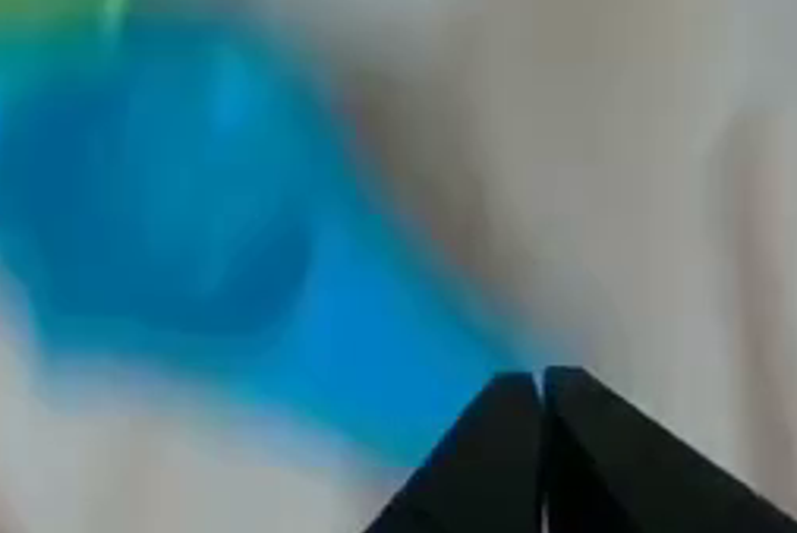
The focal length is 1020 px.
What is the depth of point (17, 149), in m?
0.184
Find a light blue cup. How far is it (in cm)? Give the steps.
Position in the image: (196, 244)
Edges: (52, 361), (339, 135)
Apparent span = √((339 − 52)² + (361 − 135)²) = 365 px
True span ≈ 7.1 cm
Depth = focal length × true span / apparent span = 1020 × 7.1 / 365 = 19.8 cm
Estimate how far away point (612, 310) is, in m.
0.216
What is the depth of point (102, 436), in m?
0.236
